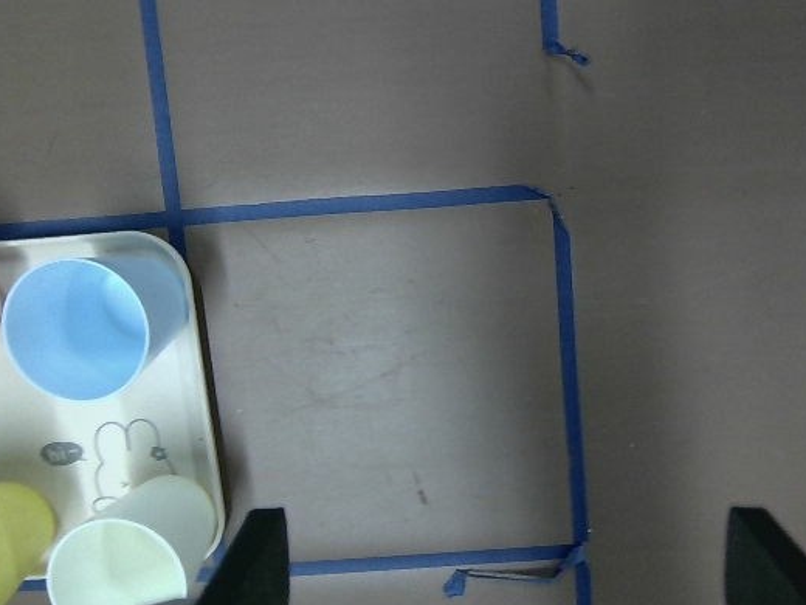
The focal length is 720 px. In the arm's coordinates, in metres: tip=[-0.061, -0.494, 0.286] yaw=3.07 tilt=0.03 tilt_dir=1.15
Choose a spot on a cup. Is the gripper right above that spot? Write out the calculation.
Cup: at (5, 517)
Going straight down, the gripper lands at: (482, 294)
Gap right in the picture ~ -0.291 m
Gap up in the picture ~ -0.128 m
Picture right, in the arm's axes = (cos(yaw), sin(yaw)) = (cos(3.07), sin(3.07)) = (-0.997, 0.072)
Picture up, in the arm's axes = (-sin(yaw), cos(yaw)) = (-0.072, -0.997)
Move = gap right * picture right + gap up * picture up = -0.291 * (-0.997, 0.072) + (-0.128) * (-0.072, -0.997) = (0.299, 0.107) m
Goal = tip + move = (-0.061, -0.494) + (0.299, 0.107) = (0.238, -0.387) m
Length of the move = sqrt(0.299**2 + 0.107**2) = 0.318 m
Lined up (within 0.02 m)? 0.318 >= 0.02, so no
